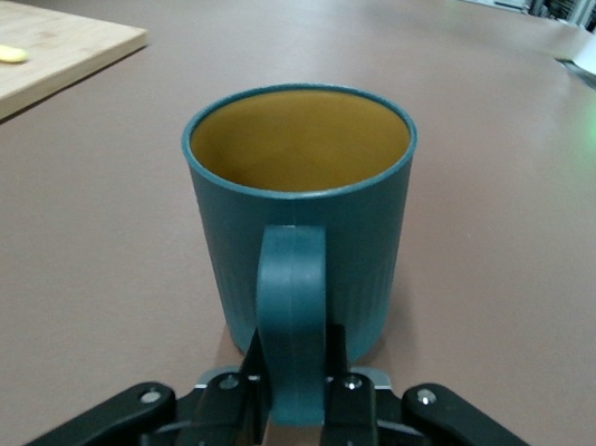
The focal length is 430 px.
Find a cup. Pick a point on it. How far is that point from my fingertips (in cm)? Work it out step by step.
Where the fingertips would meet: at (300, 349), depth ~ 16.4 cm
Cup: at (299, 165), depth ~ 18.5 cm
Ahead = object depth - fingertip depth = 18.5 - 16.4 = 2.1 cm
Right of the fingertips ~ -0.1 cm
Down from the fingertips ~ -7.1 cm
Straight-line distance = sqrt(ahead**2 + right**2 + down**2) = sqrt(2.1**2 + (-0.1)**2 + (-7.1)**2) = 7.4 cm
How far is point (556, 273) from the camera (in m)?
0.273
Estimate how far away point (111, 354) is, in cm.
17.8
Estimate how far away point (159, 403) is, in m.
0.107
